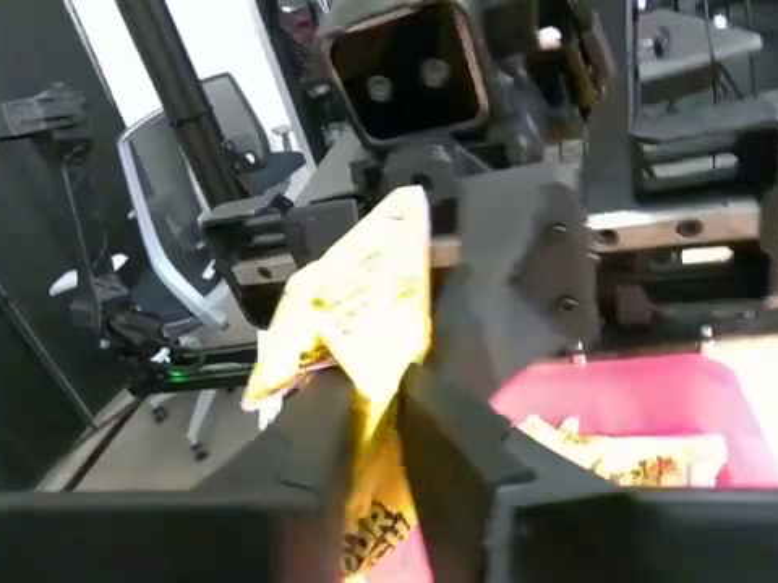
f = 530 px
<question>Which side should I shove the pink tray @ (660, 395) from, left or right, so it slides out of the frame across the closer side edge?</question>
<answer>Left.</answer>
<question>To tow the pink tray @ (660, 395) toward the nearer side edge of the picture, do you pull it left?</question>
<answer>No.</answer>
